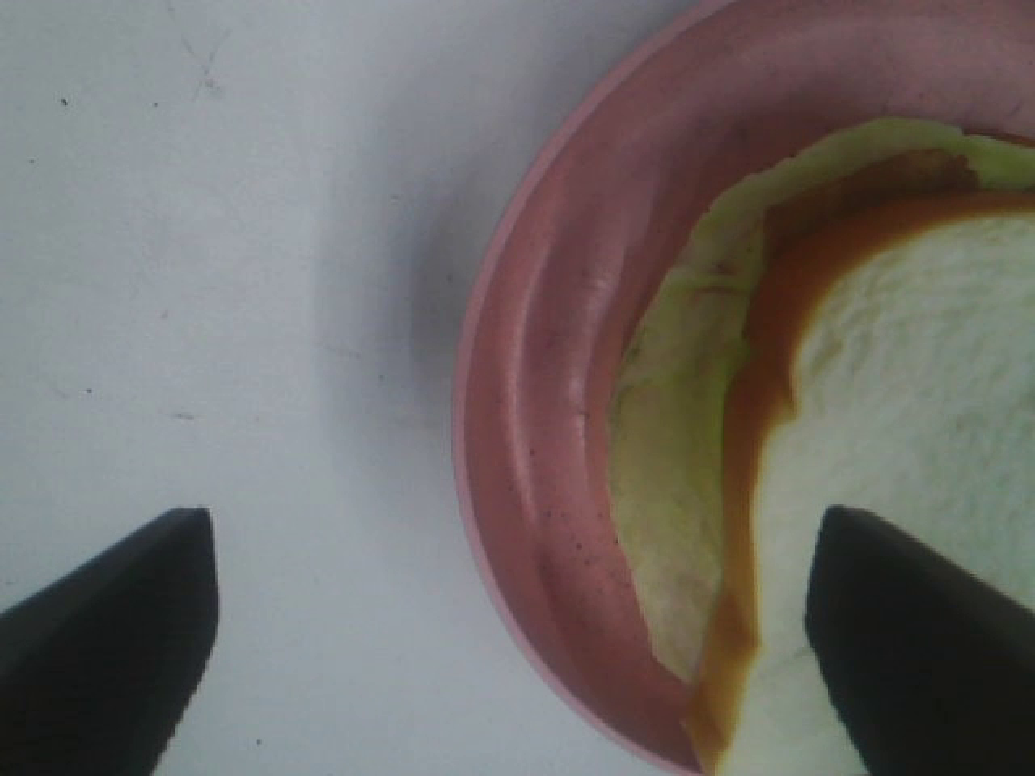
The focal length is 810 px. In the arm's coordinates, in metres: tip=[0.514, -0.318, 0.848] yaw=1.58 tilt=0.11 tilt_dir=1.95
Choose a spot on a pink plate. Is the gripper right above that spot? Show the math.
Pink plate: pixel (534, 406)
Where the gripper would land: (477, 376)
Error right in the image ≈ 0.016 m
Error up in the image ≈ -0.012 m
Image right, in the arm's axes = (cos(yaw), sin(yaw)) = (cos(1.58), sin(1.58)) = (-0.009, 1.000)
Image up, in the arm's axes = (-sin(yaw), cos(yaw)) = (-1.000, -0.009)
Move = error right × image right + error up × image up = 0.016 × (-0.009, 1.000) + (-0.012) × (-1.000, -0.009) = (0.012, 0.016) m
Target = tip + move = (0.514, -0.318) + (0.012, 0.016) = (0.526, -0.302) m
Length of the move = √(0.012² + 0.016²) = 0.02000 m
Lined up (within 0.02 m)? 0.02000 ≥ 0.02, so no
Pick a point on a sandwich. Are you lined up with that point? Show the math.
Sandwich: pixel (906, 372)
Where the gripper would land: (477, 376)
Error right in the image ≈ 0.088 m
Error up in the image ≈ 0.011 m
Image right, in the arm's axes = (cos(yaw), sin(yaw)) = (cos(1.58), sin(1.58)) = (-0.009, 1.000)
Image up, in the arm's axes = (-sin(yaw), cos(yaw)) = (-1.000, -0.009)
Move = error right × image right + error up × image up = 0.088 × (-0.009, 1.000) + 0.011 × (-1.000, -0.009) = (-0.012, 0.088) m
Target = tip + move = (0.514, -0.318) + (-0.012, 0.088) = (0.502, -0.230) m
Length of the move = √((-0.012)² + 0.088²) = 0.089 m
Lined up (within 0.02 m)? 0.089 ≥ 0.02, so no
